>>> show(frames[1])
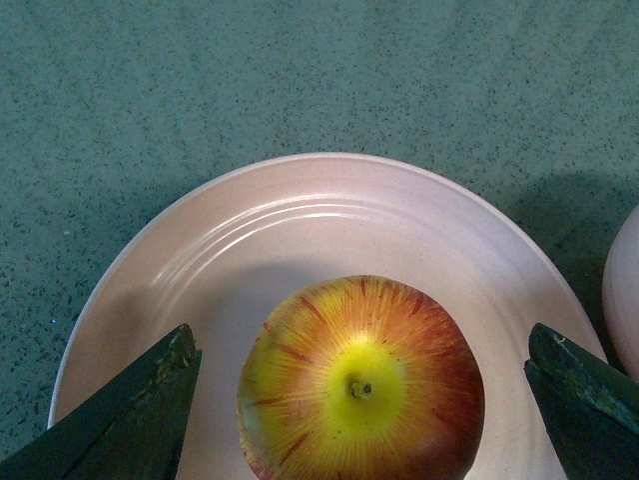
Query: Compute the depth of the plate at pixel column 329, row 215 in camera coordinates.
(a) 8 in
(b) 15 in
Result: a
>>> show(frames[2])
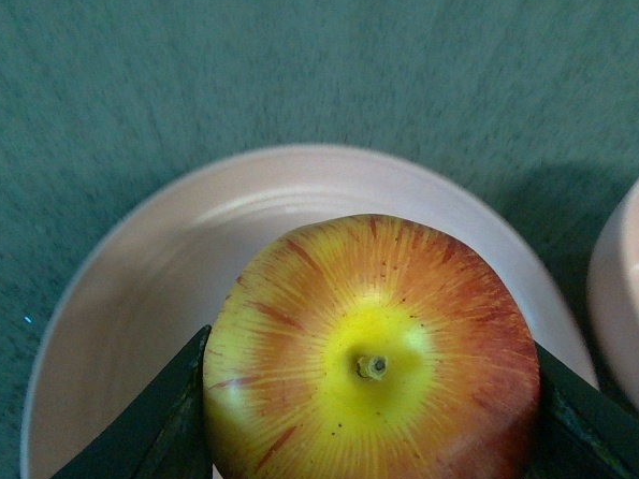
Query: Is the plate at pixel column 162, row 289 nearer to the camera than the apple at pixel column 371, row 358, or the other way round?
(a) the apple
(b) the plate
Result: a
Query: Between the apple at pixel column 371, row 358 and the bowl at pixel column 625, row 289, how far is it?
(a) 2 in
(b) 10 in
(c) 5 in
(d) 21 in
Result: c
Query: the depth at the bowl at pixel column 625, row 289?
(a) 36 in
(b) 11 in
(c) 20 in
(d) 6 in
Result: d
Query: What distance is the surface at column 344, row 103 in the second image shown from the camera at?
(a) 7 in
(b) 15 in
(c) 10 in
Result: c
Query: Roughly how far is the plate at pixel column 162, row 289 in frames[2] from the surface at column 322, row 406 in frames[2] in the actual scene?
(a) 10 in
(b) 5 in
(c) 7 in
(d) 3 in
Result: b
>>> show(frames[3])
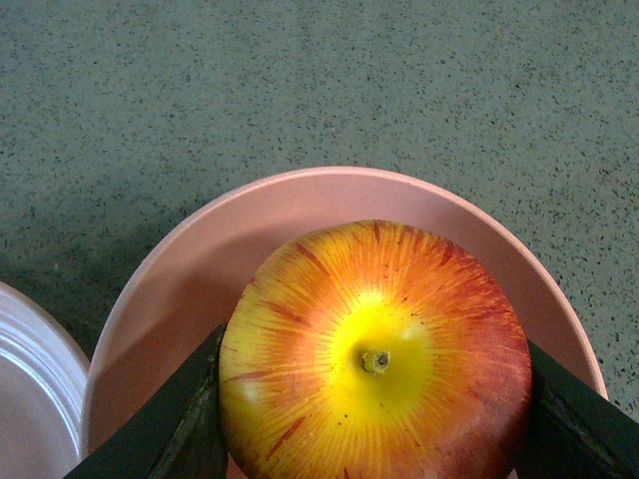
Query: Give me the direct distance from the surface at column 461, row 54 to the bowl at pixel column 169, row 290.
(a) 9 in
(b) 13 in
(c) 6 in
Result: a
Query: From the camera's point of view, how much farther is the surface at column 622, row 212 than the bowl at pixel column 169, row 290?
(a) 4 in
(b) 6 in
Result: a
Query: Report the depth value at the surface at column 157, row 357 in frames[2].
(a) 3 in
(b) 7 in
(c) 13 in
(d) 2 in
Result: b
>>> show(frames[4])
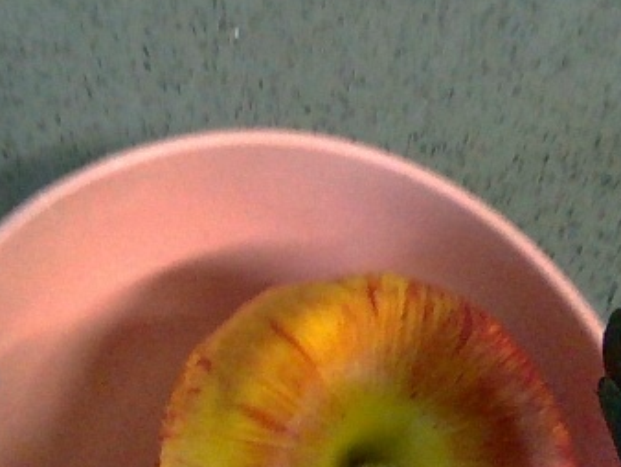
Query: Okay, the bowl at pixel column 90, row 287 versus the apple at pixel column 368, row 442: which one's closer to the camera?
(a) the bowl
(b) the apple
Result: b
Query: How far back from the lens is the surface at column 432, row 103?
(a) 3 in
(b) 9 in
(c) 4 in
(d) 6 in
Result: b
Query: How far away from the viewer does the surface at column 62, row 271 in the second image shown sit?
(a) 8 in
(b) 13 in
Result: a
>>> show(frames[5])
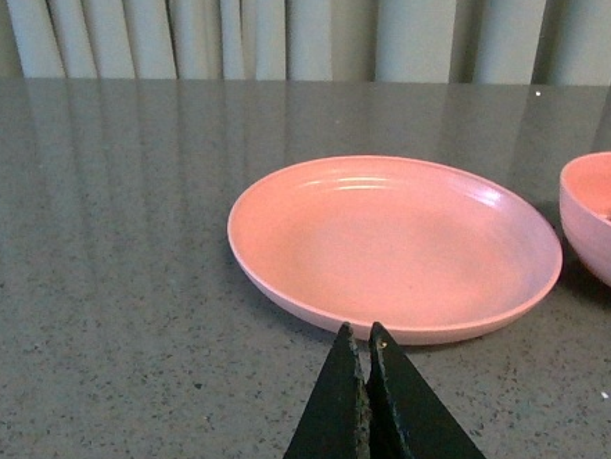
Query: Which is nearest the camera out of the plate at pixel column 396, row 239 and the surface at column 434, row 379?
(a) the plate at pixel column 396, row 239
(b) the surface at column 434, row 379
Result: b
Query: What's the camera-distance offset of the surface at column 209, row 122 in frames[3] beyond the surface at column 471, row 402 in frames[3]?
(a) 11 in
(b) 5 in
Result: b
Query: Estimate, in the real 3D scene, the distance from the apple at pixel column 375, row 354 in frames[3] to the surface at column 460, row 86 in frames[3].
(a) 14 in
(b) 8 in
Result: b
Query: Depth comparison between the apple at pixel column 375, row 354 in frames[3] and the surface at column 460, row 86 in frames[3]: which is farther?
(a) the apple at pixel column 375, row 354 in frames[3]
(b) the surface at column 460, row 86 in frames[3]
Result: b
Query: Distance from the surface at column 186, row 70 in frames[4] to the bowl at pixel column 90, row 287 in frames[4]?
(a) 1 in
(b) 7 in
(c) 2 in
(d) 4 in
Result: d
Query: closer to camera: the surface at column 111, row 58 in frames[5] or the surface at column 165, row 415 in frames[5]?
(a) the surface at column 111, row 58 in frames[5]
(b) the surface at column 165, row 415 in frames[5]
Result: b
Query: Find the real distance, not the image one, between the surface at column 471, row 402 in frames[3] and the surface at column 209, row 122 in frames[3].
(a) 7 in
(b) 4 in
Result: a
